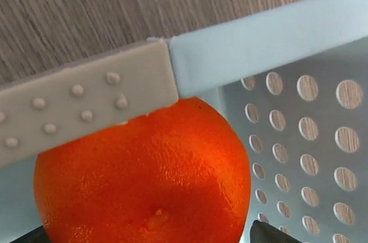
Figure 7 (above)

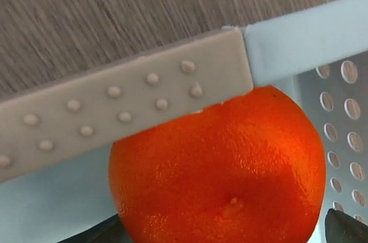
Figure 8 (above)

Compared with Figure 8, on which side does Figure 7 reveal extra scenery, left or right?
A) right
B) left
A

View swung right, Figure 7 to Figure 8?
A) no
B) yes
A

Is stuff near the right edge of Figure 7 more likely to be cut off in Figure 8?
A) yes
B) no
A

